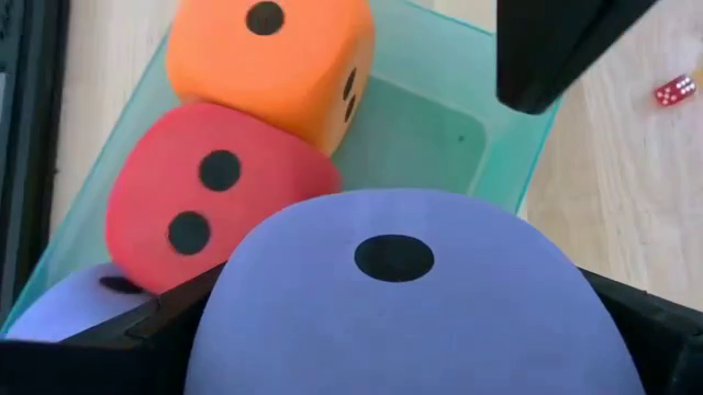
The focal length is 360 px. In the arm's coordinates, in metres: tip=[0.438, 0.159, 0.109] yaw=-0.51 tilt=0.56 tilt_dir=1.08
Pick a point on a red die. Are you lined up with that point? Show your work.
Red die: pixel (210, 198)
Where the gripper would land: (387, 263)
Error right in the image ≈ -0.068 m
Error up in the image ≈ 0.027 m
Image right, in the arm's axes = (cos(yaw), sin(yaw)) = (cos(-0.51), sin(-0.51)) = (0.873, -0.488)
Image up, in the arm's axes = (-sin(yaw), cos(yaw)) = (0.488, 0.873)
Move = error right × image right + error up × image up = -0.068 × (0.873, -0.488) + 0.027 × (0.488, 0.873) = (-0.046, 0.057) m
Goal = tip + move = (0.438, 0.159) + (-0.046, 0.057) = (0.392, 0.216) m
Distance to move = √((-0.046)² + 0.057²) = 0.073 m
Lined up (within 0.02 m)? 0.073 ≥ 0.02, so no
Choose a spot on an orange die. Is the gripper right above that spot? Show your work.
Orange die: pixel (276, 55)
Where the gripper would land: (387, 263)
Error right in the image ≈ -0.042 m
Error up in the image ≈ 0.088 m
Image right, in the arm's axes = (cos(yaw), sin(yaw)) = (cos(-0.51), sin(-0.51)) = (0.873, -0.488)
Image up, in the arm's axes = (-sin(yaw), cos(yaw)) = (0.488, 0.873)
Move = error right × image right + error up × image up = -0.042 × (0.873, -0.488) + 0.088 × (0.488, 0.873) = (0.006, 0.097) m
Goal = tip + move = (0.438, 0.159) + (0.006, 0.097) = (0.444, 0.256) m
Distance to move = √(0.006² + 0.097²) = 0.097 m
Lined up (within 0.02 m)? 0.097 ≥ 0.02, so no
